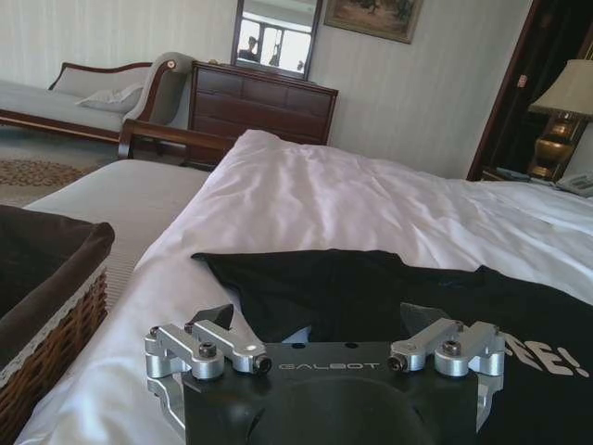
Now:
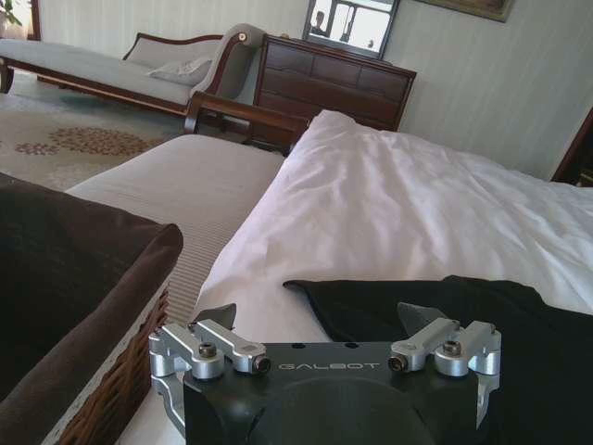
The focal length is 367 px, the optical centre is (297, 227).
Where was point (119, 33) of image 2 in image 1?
[42, 64]
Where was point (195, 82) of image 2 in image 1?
[128, 109]
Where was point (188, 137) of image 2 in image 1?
[123, 163]
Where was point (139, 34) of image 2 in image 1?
[65, 64]
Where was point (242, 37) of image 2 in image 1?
[171, 65]
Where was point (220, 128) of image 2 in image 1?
[157, 152]
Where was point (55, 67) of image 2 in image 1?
out of view
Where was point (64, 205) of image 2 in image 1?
[15, 215]
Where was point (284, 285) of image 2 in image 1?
[192, 258]
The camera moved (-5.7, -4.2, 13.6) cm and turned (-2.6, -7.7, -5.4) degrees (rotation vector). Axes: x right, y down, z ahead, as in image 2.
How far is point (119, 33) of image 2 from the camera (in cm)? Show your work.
Same point in image 1: (42, 64)
Lens distortion: small
With the camera's turn undone = (42, 64) rotated by (2.6, 7.7, 5.4) degrees = (120, 37)
Shift in y = 37 - 33 = 4 px, too small to triangulate
Depth ~ 318.5 cm
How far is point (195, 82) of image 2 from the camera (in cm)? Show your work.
Same point in image 1: (128, 109)
Lens distortion: small
With the camera's turn undone = (128, 109) rotated by (2.6, 7.7, 5.4) degrees = (194, 84)
Shift in y = 84 - 82 = 2 px, too small to triangulate
Depth ~ 265.6 cm
